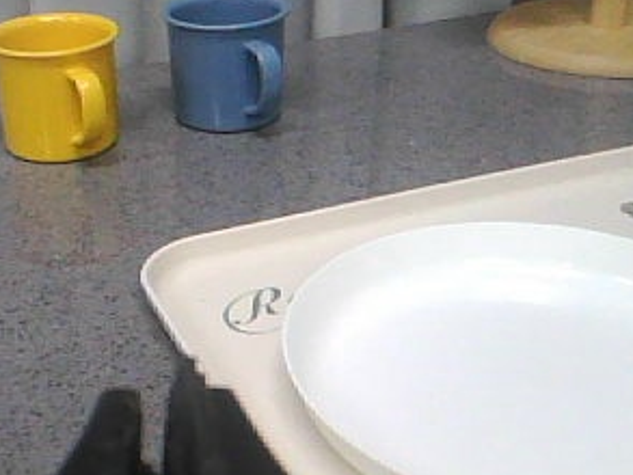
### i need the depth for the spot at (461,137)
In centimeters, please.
62.7 cm.

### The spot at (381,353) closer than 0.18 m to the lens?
nope

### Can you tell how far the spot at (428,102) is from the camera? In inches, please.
Its depth is about 26.6 in.

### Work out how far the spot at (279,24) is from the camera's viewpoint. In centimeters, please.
The spot at (279,24) sits about 61.3 cm away.

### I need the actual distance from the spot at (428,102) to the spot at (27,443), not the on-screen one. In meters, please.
The distance is about 0.385 m.

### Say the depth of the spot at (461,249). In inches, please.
The camera is 18.7 in from the spot at (461,249).

